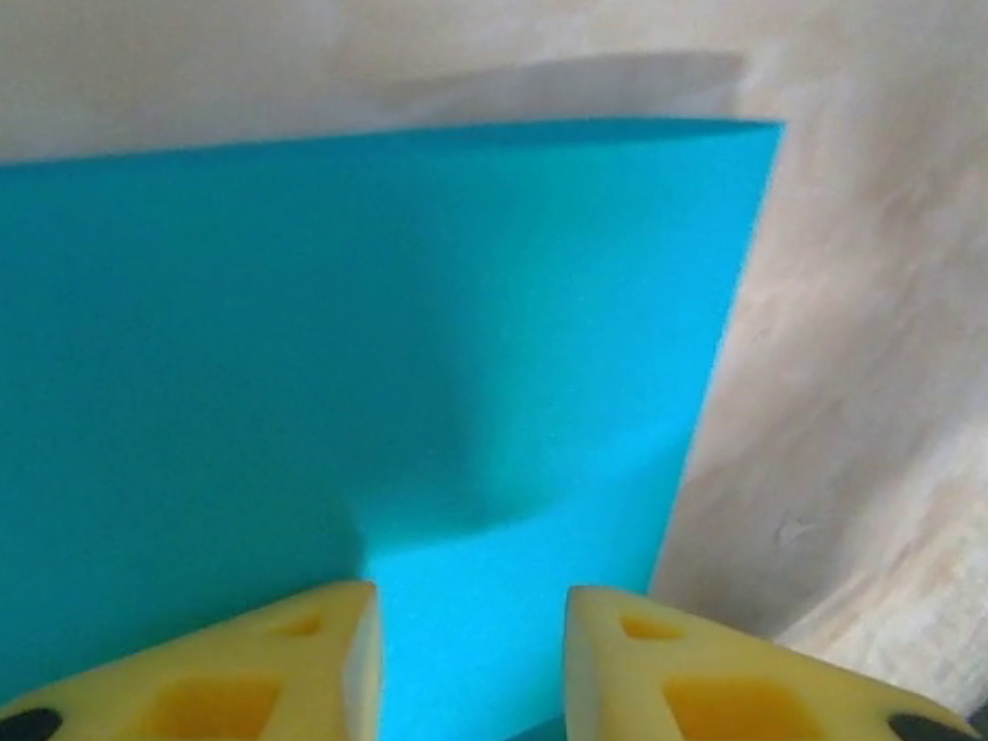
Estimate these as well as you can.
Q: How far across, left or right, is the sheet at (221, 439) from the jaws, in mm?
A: left: 23 mm
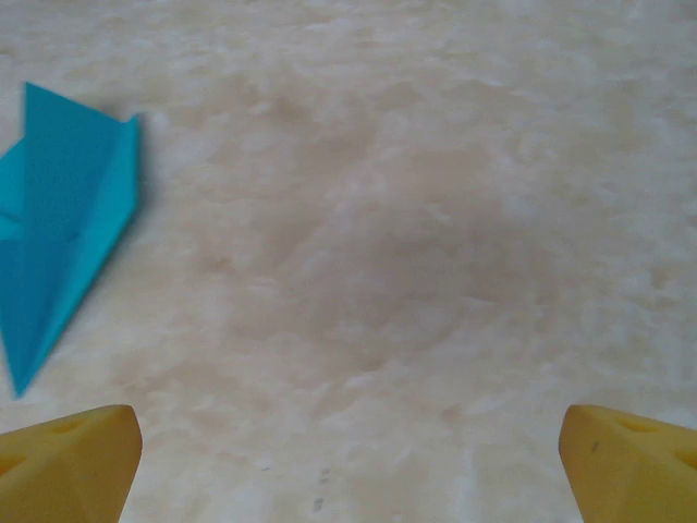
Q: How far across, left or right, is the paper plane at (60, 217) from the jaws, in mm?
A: left: 192 mm
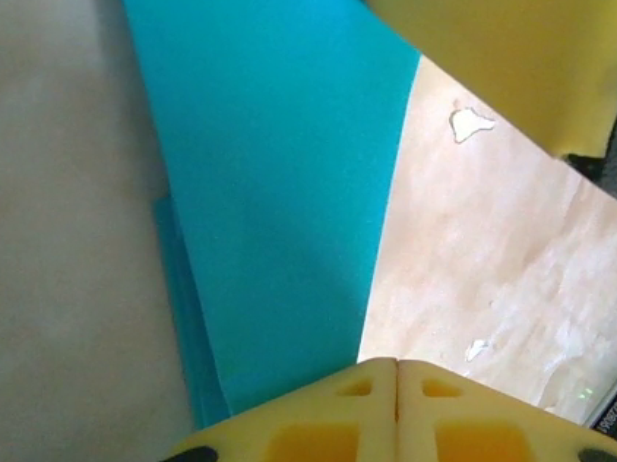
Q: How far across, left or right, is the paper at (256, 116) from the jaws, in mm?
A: left: 18 mm
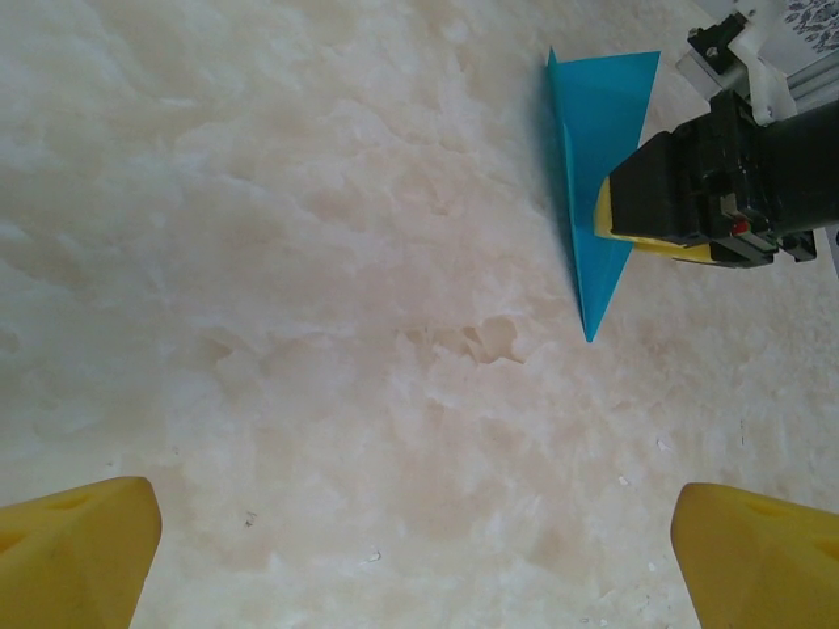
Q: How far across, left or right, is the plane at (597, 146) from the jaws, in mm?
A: right: 123 mm
